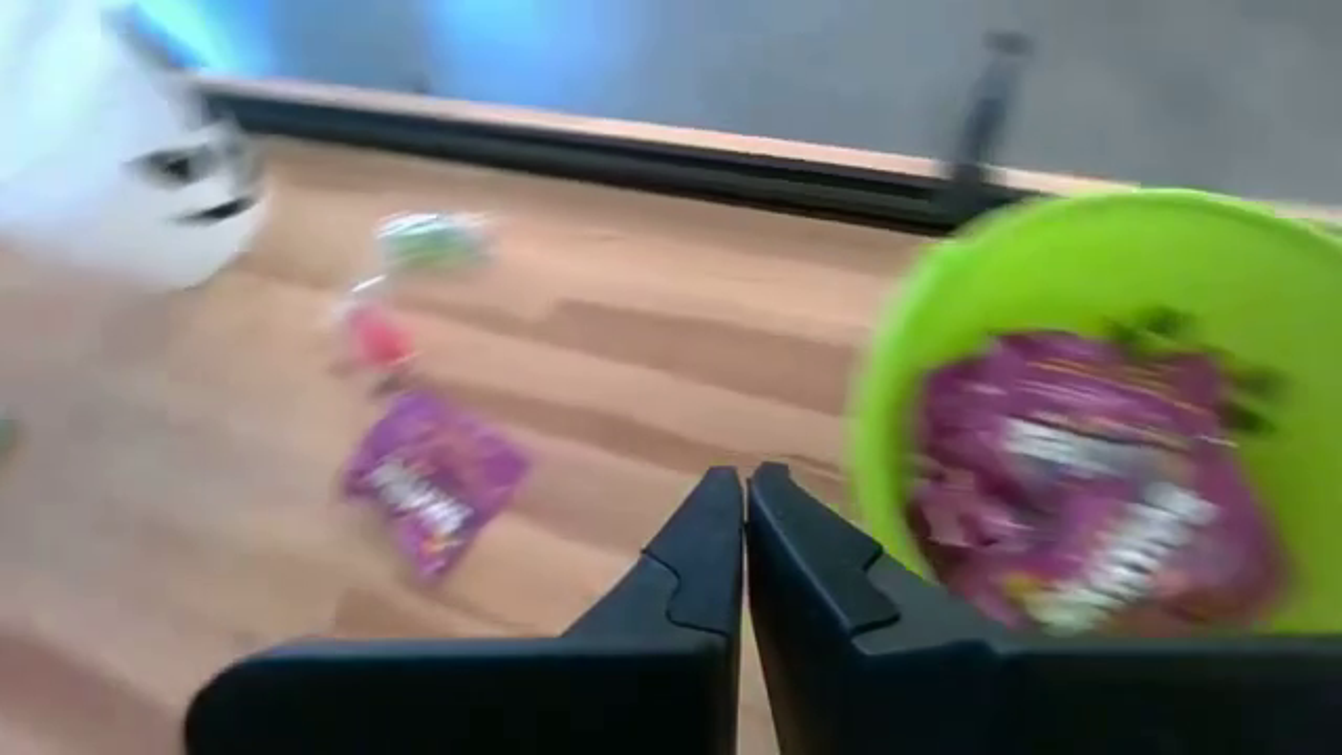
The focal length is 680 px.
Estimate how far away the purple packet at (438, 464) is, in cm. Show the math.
True span: about 6.4 cm
Opposite edges: (391, 521), (476, 420)
Span in pixels = sqrt((476 - 391)^2 + (521 - 420)^2) = 132 px
Distance from the camera = focal length * true span / span in pixels = 680 * 6.4 / 132 = 33.0 cm
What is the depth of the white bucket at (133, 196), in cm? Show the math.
True span: about 12.7 cm
Opposite edges: (132, 49), (132, 277)
Span in pixels = 277 - 49 = 228 px
Distance from the camera = focal length * true span / span in pixels = 680 * 12.7 / 228 = 37.9 cm
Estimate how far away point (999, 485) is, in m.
0.21
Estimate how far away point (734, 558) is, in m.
0.07
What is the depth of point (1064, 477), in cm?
20.1
